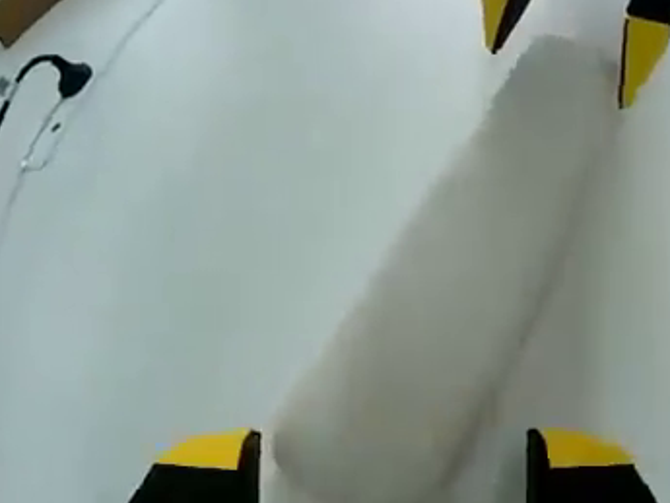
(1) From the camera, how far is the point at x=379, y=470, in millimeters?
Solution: 135
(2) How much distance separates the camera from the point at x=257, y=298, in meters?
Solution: 0.178
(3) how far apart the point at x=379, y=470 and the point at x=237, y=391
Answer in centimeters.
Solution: 6.6
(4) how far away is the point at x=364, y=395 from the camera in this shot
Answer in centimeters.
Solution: 14.8
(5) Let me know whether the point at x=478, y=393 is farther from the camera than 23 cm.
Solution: no
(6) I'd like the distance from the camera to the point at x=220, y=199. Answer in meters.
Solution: 0.206
